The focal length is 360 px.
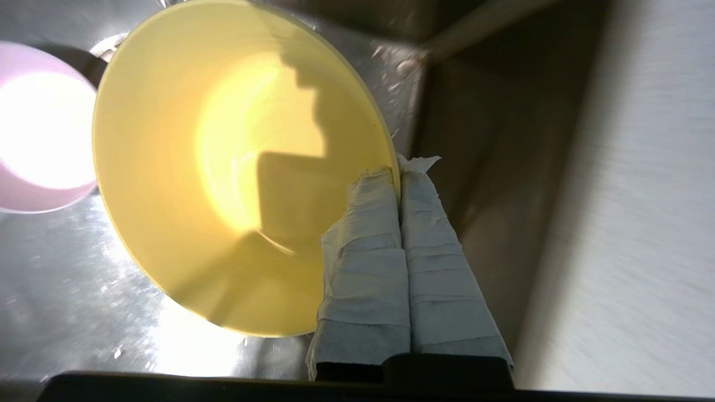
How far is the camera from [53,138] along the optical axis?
0.30m

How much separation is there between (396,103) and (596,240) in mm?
228

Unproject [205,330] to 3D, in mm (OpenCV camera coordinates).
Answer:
(-152, 128, 355)

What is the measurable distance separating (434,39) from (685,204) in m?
0.23

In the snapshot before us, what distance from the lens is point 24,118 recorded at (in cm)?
29.0

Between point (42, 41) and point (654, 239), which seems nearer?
point (654, 239)

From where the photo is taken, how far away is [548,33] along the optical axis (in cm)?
20.1

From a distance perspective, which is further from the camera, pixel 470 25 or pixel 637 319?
pixel 470 25

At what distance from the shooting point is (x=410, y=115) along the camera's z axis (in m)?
0.35

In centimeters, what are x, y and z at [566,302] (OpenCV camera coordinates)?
(10.5, 5.1, 17.9)

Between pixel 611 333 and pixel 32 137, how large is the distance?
1.412 feet

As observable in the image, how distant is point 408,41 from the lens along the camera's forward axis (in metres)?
0.34

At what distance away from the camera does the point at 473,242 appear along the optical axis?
9.85 inches

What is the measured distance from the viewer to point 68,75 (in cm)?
27.5

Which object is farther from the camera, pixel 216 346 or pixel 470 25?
pixel 216 346

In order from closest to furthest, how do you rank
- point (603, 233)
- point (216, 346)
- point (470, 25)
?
point (603, 233) → point (470, 25) → point (216, 346)

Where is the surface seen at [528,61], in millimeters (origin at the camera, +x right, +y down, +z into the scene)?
(103, -84, 214)

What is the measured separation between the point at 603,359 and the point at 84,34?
43.0 cm

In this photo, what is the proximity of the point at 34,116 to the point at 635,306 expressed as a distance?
0.44m

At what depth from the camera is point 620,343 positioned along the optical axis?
0.599 feet

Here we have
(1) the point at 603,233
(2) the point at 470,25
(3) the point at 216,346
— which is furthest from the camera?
(3) the point at 216,346

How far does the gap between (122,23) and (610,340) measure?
412 mm

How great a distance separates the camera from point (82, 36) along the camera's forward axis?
0.29 meters
